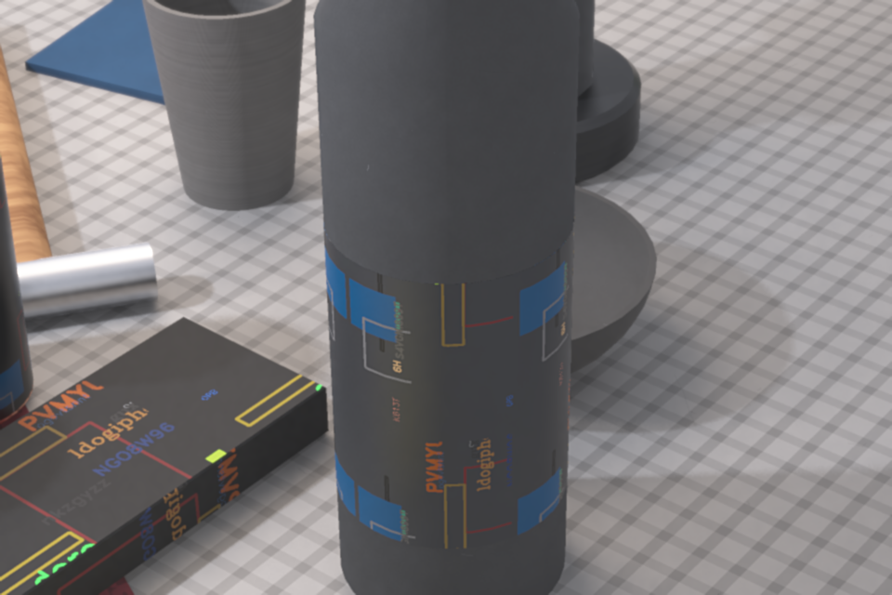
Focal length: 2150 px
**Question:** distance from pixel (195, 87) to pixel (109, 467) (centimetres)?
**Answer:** roughly 23.3 centimeters

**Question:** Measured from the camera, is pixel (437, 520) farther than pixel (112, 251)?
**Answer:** no

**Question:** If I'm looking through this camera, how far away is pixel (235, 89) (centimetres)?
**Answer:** roughly 100.7 centimeters

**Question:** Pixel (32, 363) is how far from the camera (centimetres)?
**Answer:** roughly 94.7 centimeters

